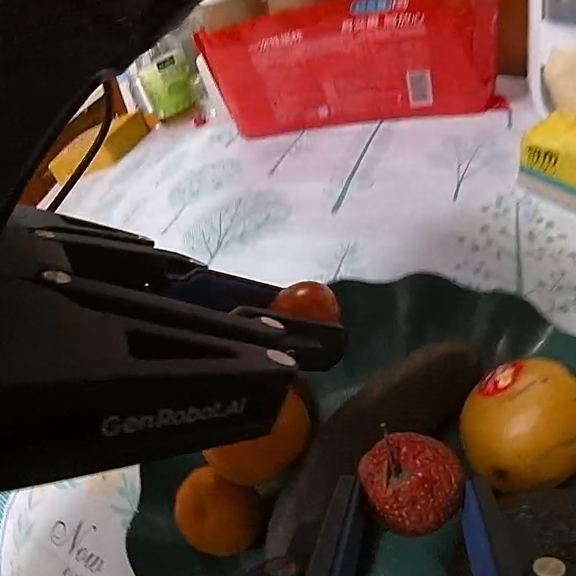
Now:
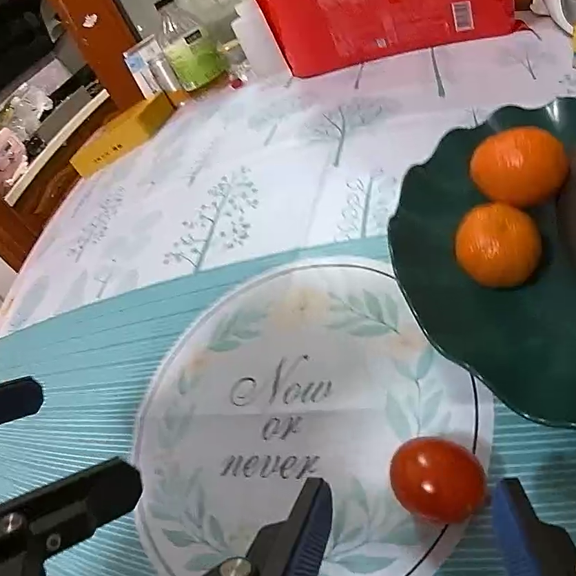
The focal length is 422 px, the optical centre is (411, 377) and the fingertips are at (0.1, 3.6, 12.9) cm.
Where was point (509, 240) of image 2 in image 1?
[207, 525]
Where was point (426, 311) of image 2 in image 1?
[138, 560]
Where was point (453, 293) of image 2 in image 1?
[168, 546]
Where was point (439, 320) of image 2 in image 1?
[150, 569]
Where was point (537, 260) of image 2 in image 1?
[244, 543]
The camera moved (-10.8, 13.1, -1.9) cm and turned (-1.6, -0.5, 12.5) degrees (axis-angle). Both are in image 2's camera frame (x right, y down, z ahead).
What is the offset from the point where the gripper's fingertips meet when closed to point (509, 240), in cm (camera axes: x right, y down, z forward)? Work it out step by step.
In image 1: (207, 525)
Lens distortion: too large to triangulate
Depth ≈ 17.0 cm
Right of the camera ≈ 4.2 cm
Down from the camera ≈ -5.9 cm
From the fingertips = (right, down, depth) − fingertips = (4.2, -5.9, 17.0) − (0.1, 3.6, 12.9) = (4.1, -9.5, 4.1) cm
Between the fingers? no
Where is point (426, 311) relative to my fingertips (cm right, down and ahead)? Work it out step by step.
In image 1: (138, 560)
Lens distortion: too large to triangulate
Depth ≈ 17.3 cm
Right of the camera = (x − centre x) × depth ÷ focal length = (426 − 411) × 17.3 ÷ 422 = 0.6 cm
Down from the camera = (y − centre y) × depth ÷ focal length = (311 − 377) × 17.3 ÷ 422 = -2.7 cm
From the fingertips = (right, down, depth) − fingertips = (0.6, -2.7, 17.3) − (0.1, 3.6, 12.9) = (0.5, -6.3, 4.4) cm
Between the fingers? no
